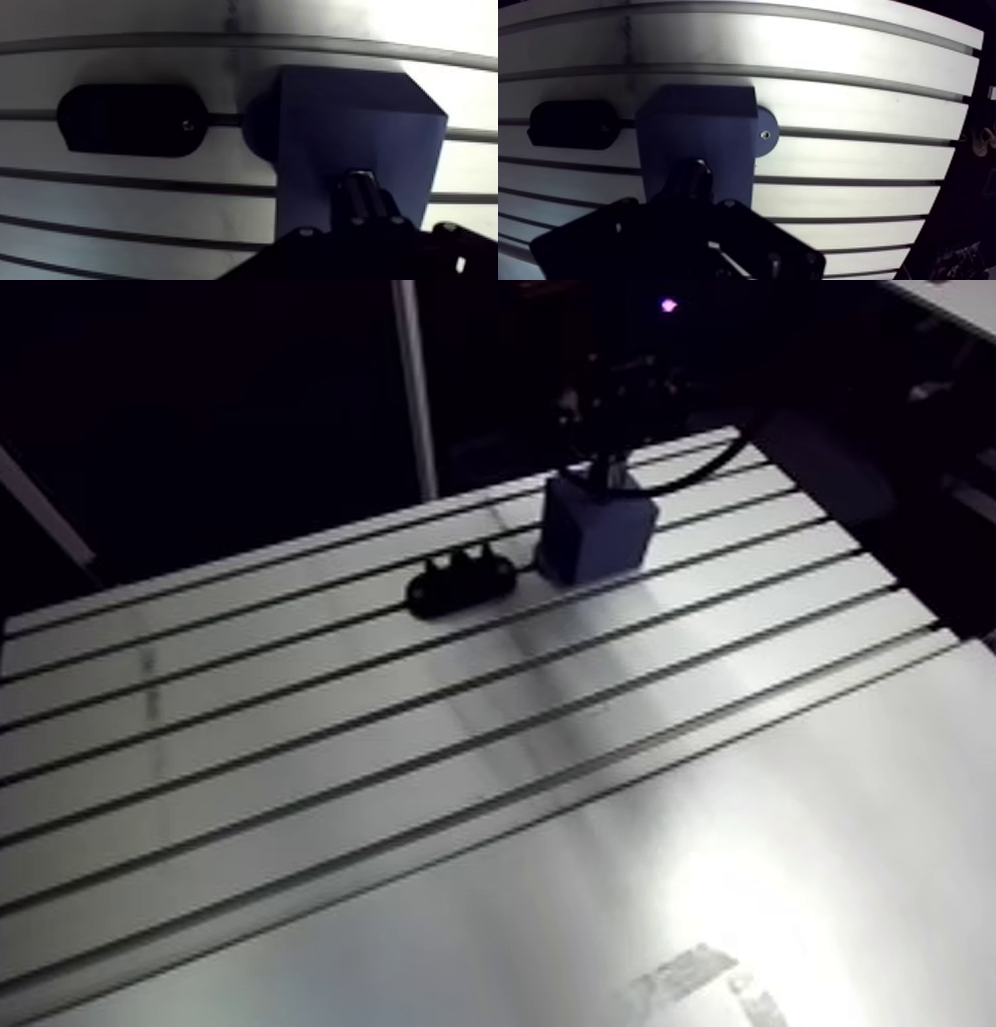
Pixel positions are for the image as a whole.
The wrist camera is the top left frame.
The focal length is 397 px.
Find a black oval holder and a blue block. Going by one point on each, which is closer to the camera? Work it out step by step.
Black oval holder: pixel (129, 121), depth ≈ 22.5 cm
Blue block: pixel (371, 128), depth ≈ 16.7 cm
Compare the depths: 16.7 < 22.5
Closer to the camera: blue block
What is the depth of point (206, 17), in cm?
21.1
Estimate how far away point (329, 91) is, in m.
0.18
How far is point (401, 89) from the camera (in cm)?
19.3
